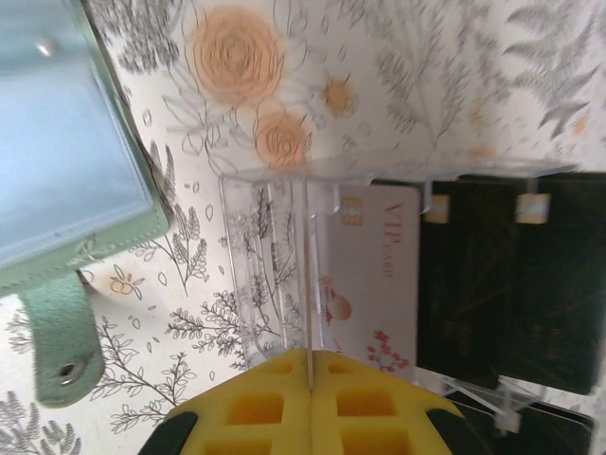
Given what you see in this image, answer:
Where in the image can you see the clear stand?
[265, 275]

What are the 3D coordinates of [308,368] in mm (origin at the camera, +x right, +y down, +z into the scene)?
(1, 30, 79)

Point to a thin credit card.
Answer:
(310, 284)

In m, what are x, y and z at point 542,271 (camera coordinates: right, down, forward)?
(0.086, 0.016, 0.133)

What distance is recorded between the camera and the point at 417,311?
0.15 metres

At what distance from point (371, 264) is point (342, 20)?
120 mm

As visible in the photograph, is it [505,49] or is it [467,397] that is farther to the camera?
[505,49]

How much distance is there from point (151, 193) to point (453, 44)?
0.18 meters

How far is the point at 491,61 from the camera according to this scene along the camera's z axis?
230 millimetres

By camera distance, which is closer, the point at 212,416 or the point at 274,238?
the point at 212,416

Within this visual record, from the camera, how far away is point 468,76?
0.22 m

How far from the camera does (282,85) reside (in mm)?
173

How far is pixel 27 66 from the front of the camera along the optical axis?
12.9 cm

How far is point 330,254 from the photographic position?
154 mm

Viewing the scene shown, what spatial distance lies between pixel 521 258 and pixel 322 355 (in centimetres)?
9.0

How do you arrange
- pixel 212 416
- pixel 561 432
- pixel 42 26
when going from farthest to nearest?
pixel 561 432
pixel 42 26
pixel 212 416

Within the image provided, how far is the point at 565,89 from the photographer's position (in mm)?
270

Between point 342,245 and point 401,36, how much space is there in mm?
124

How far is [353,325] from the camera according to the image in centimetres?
16.5
